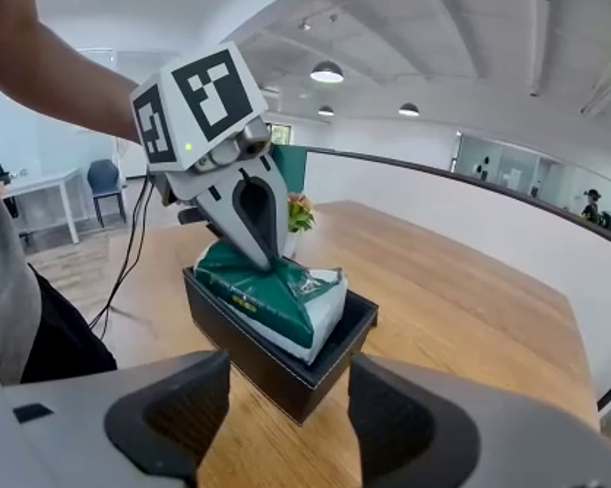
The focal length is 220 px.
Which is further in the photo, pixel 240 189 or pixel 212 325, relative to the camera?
pixel 212 325

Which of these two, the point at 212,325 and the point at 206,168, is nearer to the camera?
the point at 206,168

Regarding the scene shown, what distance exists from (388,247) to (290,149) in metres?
1.092

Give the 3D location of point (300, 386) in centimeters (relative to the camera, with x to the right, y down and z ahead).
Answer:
(-0.3, 11.7, 16.3)

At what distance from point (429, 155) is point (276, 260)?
6.407 meters

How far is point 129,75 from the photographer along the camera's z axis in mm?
2569

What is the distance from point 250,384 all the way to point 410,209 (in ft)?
3.089

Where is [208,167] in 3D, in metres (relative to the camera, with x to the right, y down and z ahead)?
(-0.076, -0.061, 0.161)

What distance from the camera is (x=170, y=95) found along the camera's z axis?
0.351ft

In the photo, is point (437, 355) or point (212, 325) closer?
point (212, 325)

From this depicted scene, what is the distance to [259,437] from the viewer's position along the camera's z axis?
0.175 m

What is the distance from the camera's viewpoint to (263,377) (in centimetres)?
20.0

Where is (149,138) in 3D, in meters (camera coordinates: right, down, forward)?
(-0.116, -0.080, 0.136)

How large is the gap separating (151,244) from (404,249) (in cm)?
70.9

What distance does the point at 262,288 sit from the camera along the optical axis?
0.210 metres

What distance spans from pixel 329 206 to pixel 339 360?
84.8 centimetres

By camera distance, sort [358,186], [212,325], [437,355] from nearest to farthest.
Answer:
[212,325], [437,355], [358,186]

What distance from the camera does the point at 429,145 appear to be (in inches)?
201.27

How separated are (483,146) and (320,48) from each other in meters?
4.675

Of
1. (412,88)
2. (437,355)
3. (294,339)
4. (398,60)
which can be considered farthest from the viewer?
(412,88)

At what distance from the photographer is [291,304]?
0.194m

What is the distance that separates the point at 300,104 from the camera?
5.605 metres

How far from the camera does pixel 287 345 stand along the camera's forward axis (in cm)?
19.0
